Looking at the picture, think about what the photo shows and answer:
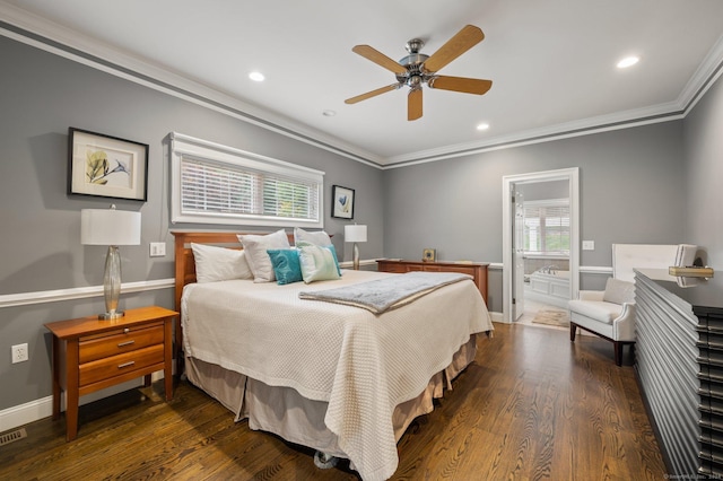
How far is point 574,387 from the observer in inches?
95.3

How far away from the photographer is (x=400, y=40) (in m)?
2.26

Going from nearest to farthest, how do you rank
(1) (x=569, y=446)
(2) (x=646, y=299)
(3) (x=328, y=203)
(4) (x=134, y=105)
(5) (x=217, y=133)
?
(1) (x=569, y=446) < (2) (x=646, y=299) < (4) (x=134, y=105) < (5) (x=217, y=133) < (3) (x=328, y=203)

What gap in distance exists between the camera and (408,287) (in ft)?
7.04

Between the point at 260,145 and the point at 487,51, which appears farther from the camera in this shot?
the point at 260,145

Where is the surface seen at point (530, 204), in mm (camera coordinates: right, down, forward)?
(3892, -820, 7035)

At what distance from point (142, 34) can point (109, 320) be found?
2.03m

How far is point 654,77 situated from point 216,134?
416 cm

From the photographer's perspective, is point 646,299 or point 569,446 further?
point 646,299

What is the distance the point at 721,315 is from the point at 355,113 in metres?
3.36

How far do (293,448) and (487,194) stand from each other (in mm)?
4045

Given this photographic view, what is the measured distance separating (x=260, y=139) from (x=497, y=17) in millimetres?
2538

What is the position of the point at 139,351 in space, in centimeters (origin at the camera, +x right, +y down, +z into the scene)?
(-152, 76, 209)

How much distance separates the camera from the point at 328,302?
1.76 meters

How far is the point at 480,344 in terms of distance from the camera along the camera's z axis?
348 cm

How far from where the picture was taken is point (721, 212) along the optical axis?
2426mm

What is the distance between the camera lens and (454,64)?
259 cm

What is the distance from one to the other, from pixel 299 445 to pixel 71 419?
4.45 feet

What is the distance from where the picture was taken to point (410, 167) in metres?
5.30

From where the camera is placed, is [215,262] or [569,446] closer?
[569,446]

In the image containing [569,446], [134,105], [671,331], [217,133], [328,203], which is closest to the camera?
[671,331]

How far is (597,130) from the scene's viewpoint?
148 inches

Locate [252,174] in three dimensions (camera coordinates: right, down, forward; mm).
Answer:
(-1231, -746, 3447)
